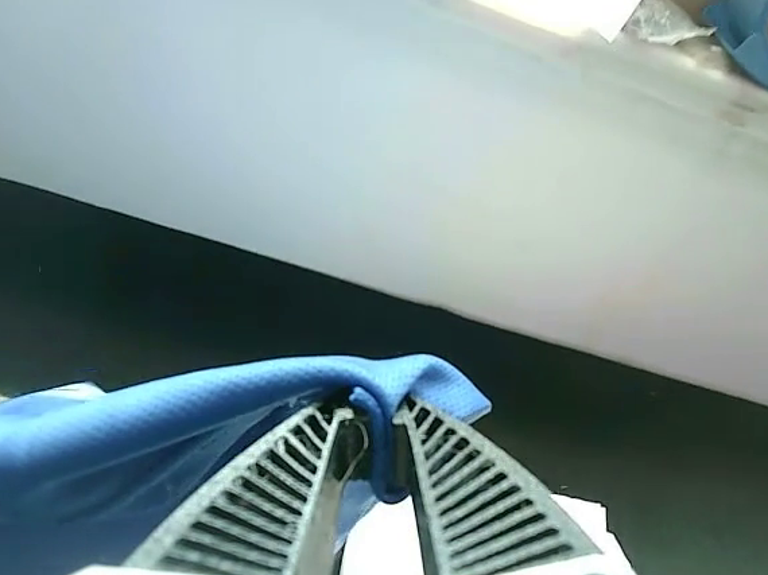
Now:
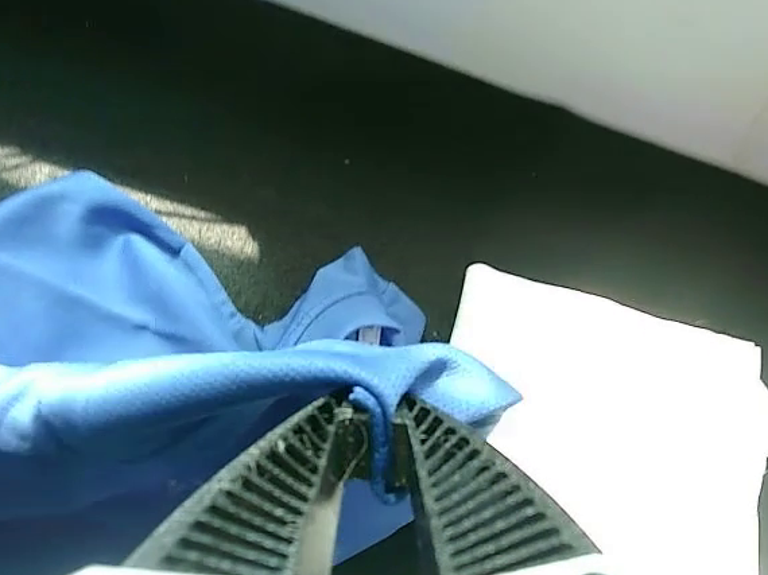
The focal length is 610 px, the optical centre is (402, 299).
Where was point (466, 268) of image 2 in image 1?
hidden
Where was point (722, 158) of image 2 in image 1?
[575, 341]
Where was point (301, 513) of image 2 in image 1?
on the gripper
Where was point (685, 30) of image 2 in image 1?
[524, 251]
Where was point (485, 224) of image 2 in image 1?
hidden
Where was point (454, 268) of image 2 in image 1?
hidden
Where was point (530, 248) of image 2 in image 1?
hidden
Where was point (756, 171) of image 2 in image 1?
[604, 350]
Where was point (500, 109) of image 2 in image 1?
[391, 314]
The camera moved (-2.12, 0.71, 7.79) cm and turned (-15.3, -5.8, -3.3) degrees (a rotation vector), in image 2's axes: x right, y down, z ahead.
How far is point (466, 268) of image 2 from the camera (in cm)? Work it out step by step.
Same point in image 1: hidden, so can't triangulate
Estimated depth ~ 34.6 cm
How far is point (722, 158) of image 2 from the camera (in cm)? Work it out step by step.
Same point in image 1: (575, 341)
Lens distortion: small
Without the rotation = (575, 341) rotated by (15.3, 5.8, 3.3) degrees = (650, 187)
Disparity in x = 650 - 722 = -72 px
Pixels from centre = 650 - 402 = 248 px
Depth = (focal length * move right - pixels from centre * move ahead) / disparity = (610 * (-2.12) - 248 * 7.79) / (-72) = (-1293.2 - 1931.92) / (-72) = -3225.12 / (-72) = 44.8 cm
